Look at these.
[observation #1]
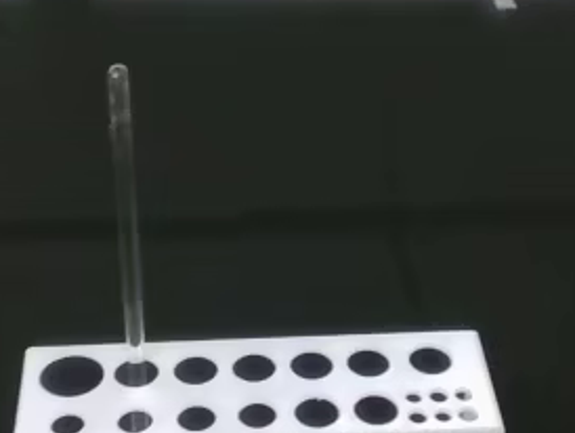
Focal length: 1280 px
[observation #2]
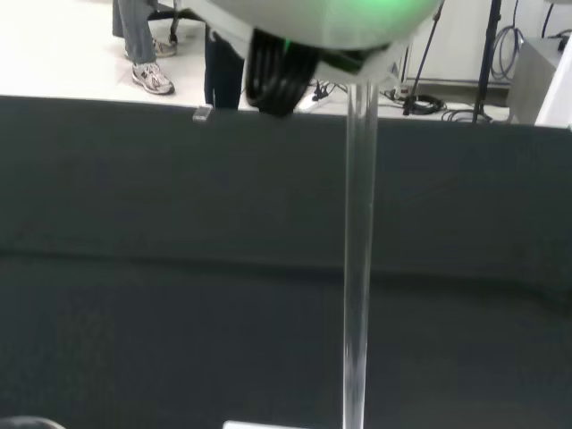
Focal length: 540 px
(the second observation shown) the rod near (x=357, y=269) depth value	20.0 centimetres.
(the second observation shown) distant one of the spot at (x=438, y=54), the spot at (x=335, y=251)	The spot at (x=438, y=54).
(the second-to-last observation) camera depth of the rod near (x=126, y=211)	59.7 centimetres.
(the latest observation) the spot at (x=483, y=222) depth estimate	53.5 centimetres.
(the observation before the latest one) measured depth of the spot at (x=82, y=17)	109.2 centimetres.
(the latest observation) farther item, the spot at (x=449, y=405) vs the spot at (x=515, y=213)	The spot at (x=515, y=213).
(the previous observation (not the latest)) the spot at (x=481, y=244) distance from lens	85.7 centimetres.
